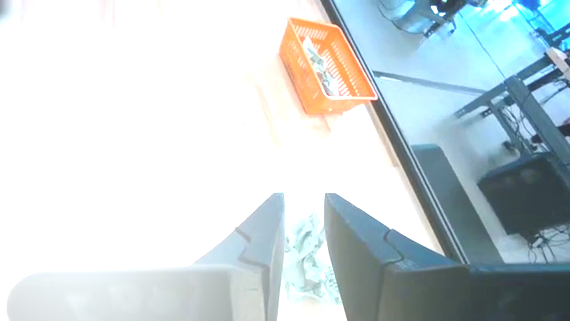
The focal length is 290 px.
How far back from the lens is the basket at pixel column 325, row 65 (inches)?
about 18.6 in
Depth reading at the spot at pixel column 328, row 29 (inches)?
about 18.9 in
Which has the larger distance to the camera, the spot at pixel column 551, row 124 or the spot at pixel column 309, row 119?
the spot at pixel column 551, row 124
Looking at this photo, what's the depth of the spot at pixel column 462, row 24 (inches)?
about 161.1 in
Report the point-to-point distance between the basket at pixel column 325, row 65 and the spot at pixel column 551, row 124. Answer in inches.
about 103.1 in
